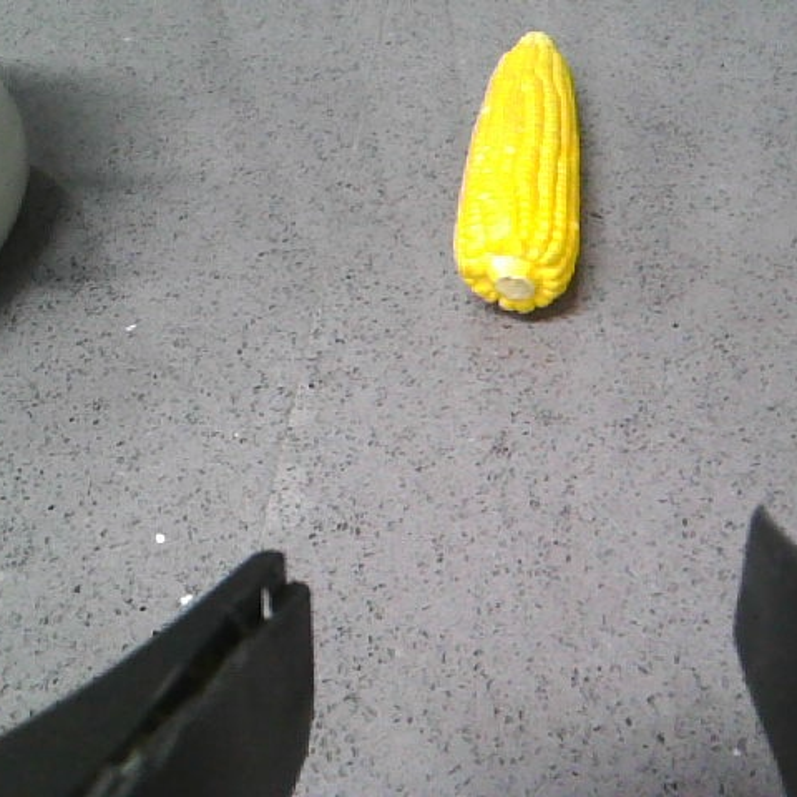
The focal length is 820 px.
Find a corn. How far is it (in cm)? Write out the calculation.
Position in the image: (517, 215)
Endpoints: (467, 164), (579, 178)
Apparent size = sqrt((579 - 467)^2 + (178 - 164)^2) = 113 px
Real size ≈ 4.9 cm
Distance from the camera = focal length * real size / apparent size = 820 * 4.9 / 113 = 35.6 cm
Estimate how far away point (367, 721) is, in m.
0.254
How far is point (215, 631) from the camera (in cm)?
8.9
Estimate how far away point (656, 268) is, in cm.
36.4
